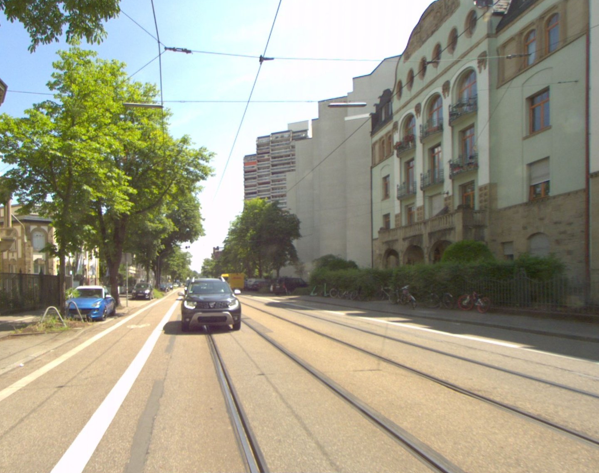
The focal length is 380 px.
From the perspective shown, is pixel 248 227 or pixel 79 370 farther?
pixel 248 227

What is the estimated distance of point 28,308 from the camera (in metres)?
16.4

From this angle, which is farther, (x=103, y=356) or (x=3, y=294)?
(x=3, y=294)

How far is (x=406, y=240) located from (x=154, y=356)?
81.6 ft

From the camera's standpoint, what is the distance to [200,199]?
4658 cm

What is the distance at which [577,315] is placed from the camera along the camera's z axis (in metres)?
14.4

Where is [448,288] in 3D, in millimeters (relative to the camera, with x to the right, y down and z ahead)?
(6293, 2468, 18962)

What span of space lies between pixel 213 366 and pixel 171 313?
480 inches

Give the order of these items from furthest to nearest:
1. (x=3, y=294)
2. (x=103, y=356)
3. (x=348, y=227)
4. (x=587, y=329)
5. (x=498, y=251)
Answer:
(x=348, y=227) > (x=498, y=251) > (x=3, y=294) > (x=587, y=329) > (x=103, y=356)

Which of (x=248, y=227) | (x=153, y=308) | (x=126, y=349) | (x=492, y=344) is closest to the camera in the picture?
(x=126, y=349)

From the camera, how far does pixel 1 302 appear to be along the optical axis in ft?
46.6

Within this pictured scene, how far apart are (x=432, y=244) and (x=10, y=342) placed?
24603 millimetres

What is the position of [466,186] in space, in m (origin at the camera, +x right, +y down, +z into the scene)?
(10.06, -2.95, 28.25)

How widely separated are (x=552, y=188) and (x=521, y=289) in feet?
24.3

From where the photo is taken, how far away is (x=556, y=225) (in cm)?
2193

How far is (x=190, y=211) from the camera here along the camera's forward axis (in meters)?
45.0

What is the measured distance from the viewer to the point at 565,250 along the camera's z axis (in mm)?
21372

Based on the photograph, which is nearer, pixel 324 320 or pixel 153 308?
pixel 324 320

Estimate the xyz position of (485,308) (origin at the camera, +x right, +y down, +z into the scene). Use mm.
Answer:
(6808, 2915, 16525)

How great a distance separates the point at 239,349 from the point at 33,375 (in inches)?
177

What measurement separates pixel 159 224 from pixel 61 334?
92.8 ft

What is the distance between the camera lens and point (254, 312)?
18.7m

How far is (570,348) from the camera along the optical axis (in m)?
10.1
